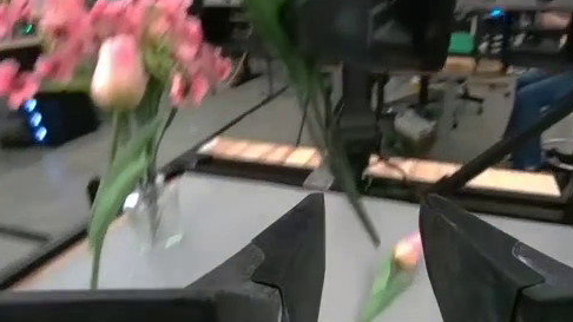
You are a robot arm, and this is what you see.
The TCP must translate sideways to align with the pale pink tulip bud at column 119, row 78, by 16 cm left.
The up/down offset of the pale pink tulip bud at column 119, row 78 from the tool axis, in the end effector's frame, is 1 cm up.
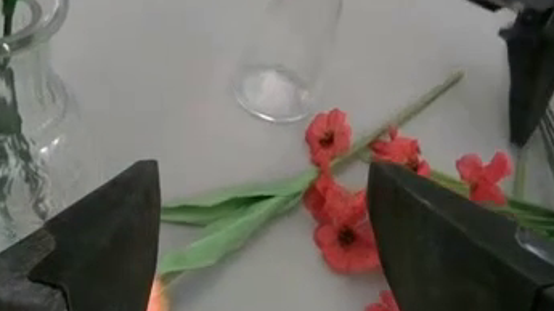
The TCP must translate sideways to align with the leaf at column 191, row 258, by 2 cm left.
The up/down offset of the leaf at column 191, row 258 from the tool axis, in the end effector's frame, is 10 cm down.
